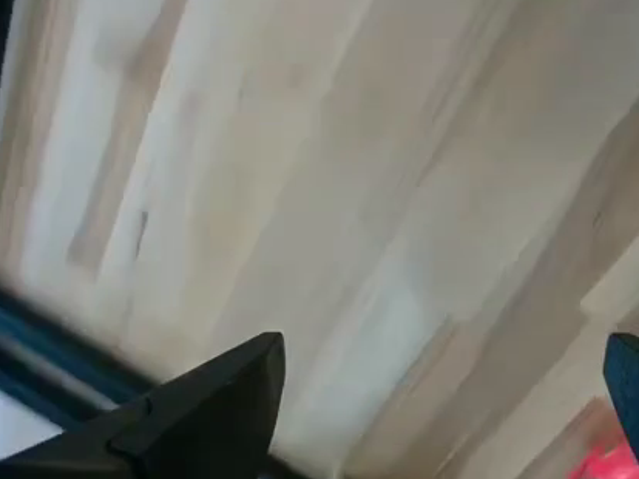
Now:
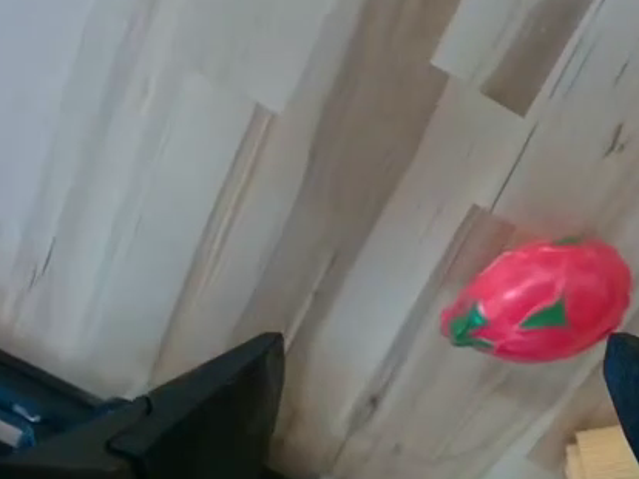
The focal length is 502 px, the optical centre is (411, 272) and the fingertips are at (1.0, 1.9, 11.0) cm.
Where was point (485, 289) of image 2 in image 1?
[603, 467]
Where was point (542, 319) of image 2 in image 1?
out of view
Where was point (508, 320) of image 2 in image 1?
out of view
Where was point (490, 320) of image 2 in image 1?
out of view
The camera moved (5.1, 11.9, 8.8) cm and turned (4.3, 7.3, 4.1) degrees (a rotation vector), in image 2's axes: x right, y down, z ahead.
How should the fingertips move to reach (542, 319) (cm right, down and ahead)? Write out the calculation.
Match in image 1: out of view, so can't triangulate
Estimated depth ≈ 18.2 cm
Right of the camera = (x - centre x) * depth / focal length = (542 - 411) * 18.2 / 502 = 4.7 cm
Down from the camera = (y - centre y) * depth / focal length = (319 - 272) * 18.2 / 502 = 1.7 cm
From the fingertips = (right, down, depth) - fingertips = (4.7, 1.7, 18.2) - (1.0, 1.9, 11.0) = (3.7, -0.2, 7.2) cm
If I closed now, would that point be between the fingertips? no
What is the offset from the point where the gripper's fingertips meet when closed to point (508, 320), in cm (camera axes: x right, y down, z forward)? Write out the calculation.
Match in image 1: out of view, so can't triangulate
Estimated depth ≈ 18.4 cm
Right of the camera = (x - centre x) * depth / focal length = (508 - 411) * 18.4 / 502 = 3.6 cm
Down from the camera = (y - centre y) * depth / focal length = (320 - 272) * 18.4 / 502 = 1.8 cm
From the fingertips = (right, down, depth) - fingertips = (3.6, 1.8, 18.4) - (1.0, 1.9, 11.0) = (2.6, -0.1, 7.4) cm
If I closed now, would that point be between the fingertips? no
